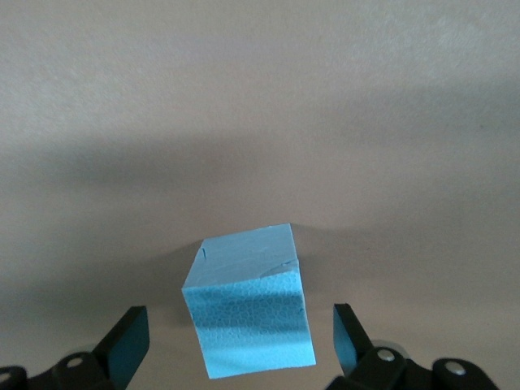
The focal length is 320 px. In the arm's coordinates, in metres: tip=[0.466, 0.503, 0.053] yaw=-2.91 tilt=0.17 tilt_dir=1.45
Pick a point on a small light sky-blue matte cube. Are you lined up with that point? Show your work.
Small light sky-blue matte cube: at (250, 312)
Spot straight below the gripper: (241, 310)
Gap right in the image ~ 0.005 m
Gap up in the image ~ 0.005 m
Image right, in the arm's axes = (cos(yaw), sin(yaw)) = (cos(-2.91), sin(-2.91)) = (-0.973, -0.230)
Image up, in the arm's axes = (-sin(yaw), cos(yaw)) = (0.230, -0.973)
Move = gap right * image right + gap up * image up = 0.005 * (-0.973, -0.230) + 0.005 * (0.230, -0.973) = (-0.004, -0.006) m
Target = tip + move = (0.466, 0.503) + (-0.004, -0.006) = (0.462, 0.497) m
Distance to move = sqrt((-0.004)**2 + (-0.006)**2) = 0.007 m
Lined up (within 0.02 m)? 0.007 < 0.02, so yes
